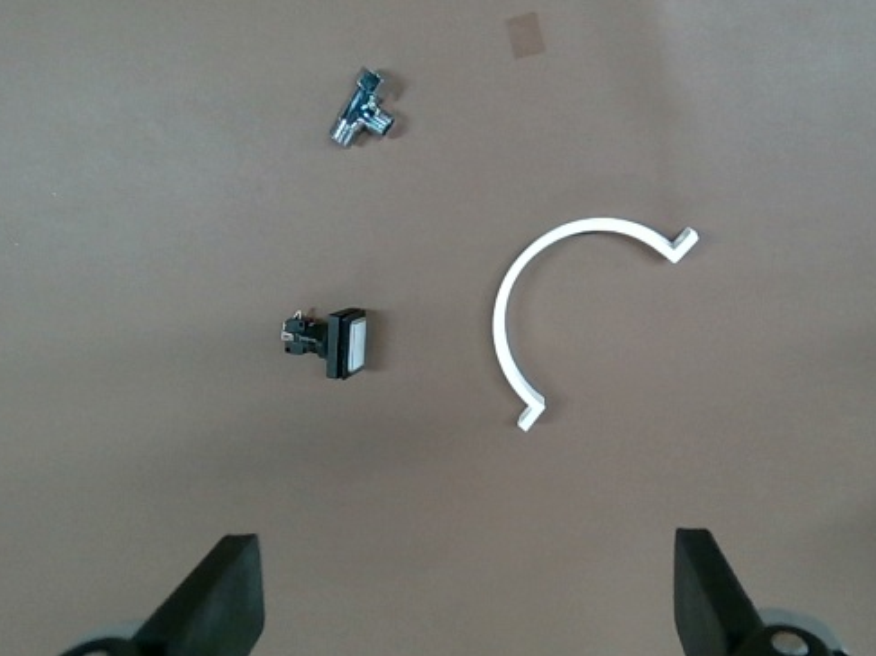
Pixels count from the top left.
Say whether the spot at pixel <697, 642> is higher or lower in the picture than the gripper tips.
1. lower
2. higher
1
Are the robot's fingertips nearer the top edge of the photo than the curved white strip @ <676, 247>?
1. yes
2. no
2
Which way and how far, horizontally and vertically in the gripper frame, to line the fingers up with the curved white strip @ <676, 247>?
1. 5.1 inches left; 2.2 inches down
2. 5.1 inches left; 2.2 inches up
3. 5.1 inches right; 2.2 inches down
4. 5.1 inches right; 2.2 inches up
4
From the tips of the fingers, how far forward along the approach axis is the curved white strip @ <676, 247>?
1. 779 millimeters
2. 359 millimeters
2
